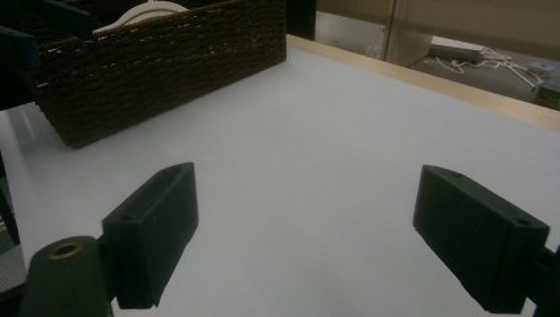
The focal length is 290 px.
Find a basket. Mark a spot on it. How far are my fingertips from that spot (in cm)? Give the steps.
Where the fingertips would meet: pixel (302, 180), depth ≈ 11.2 cm
Basket: pixel (107, 81), depth ≈ 34.3 cm
Ahead = object depth - fingertip depth = 34.3 - 11.2 = 23.1 cm
Right of the fingertips ≈ -21.5 cm
Down from the fingertips ≈ -10.3 cm
Distance = sqrt(ahead^2 + right^2 + down^2) = sqrt(23.1^2 + (-21.5)^2 + (-10.3)^2) = 33.2 cm
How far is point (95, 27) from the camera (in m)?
0.513
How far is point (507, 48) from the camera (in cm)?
130.7
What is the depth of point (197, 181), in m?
0.299
